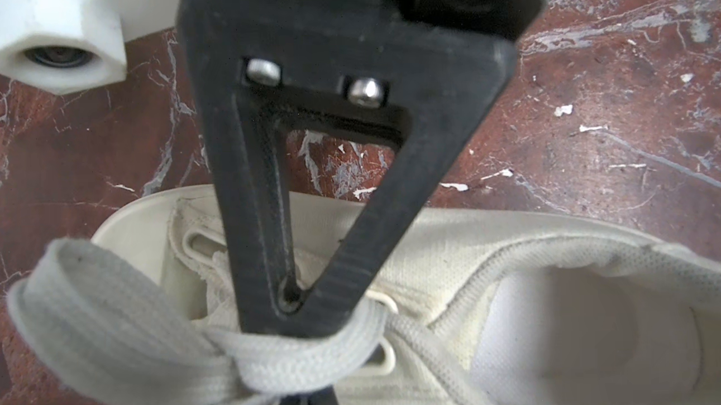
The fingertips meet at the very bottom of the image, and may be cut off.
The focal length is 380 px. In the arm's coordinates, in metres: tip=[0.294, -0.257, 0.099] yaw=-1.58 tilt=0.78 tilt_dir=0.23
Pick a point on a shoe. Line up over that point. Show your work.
Shoe: pixel (570, 342)
Spot straight below the gripper: (349, 353)
Gap right in the image ≈ 0.087 m
Gap up in the image ≈ 0.008 m
Image right, in the arm's axes = (cos(yaw), sin(yaw)) = (cos(-1.58), sin(-1.58)) = (-0.009, -1.000)
Image up, in the arm's axes = (-sin(yaw), cos(yaw)) = (1.000, -0.009)
Move = gap right × image right + gap up × image up = 0.087 × (-0.009, -1.000) + 0.008 × (1.000, -0.009) = (0.007, -0.087) m
New position = tip + move = (0.294, -0.257) + (0.007, -0.087) = (0.301, -0.344) m
Distance to move = √(0.007² + (-0.087)²) = 0.087 m
Lined up already (within 0.02 m)? 0.087 ≥ 0.02, so no
